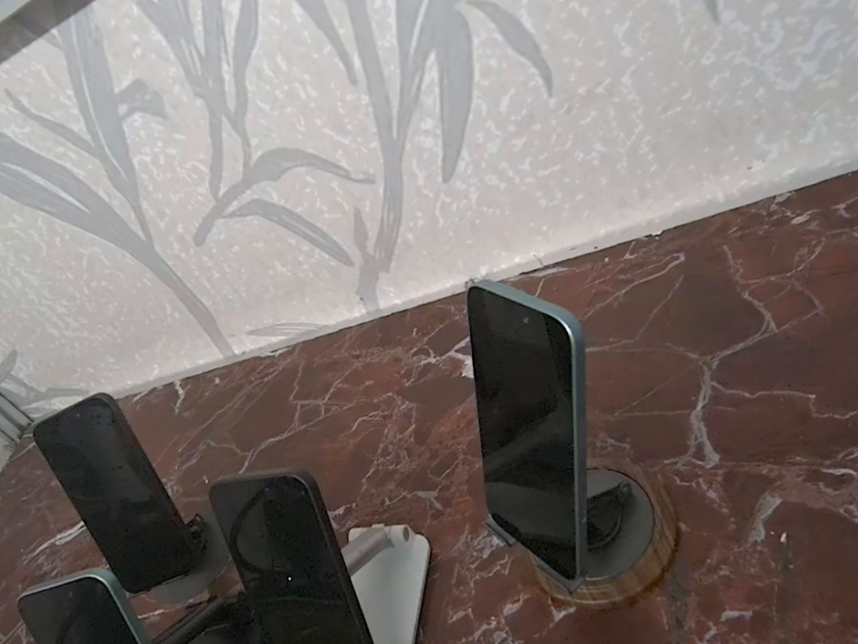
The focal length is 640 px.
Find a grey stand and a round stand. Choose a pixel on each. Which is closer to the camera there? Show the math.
Grey stand: pixel (385, 553), depth ≈ 44.6 cm
Round stand: pixel (626, 566), depth ≈ 36.4 cm
Comparison: 36.4 < 44.6
Closer: round stand
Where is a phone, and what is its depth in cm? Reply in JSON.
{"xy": [271, 506], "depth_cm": 34.7}
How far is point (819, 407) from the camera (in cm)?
38.3
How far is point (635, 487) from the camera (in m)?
0.393
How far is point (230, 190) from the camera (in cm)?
64.5
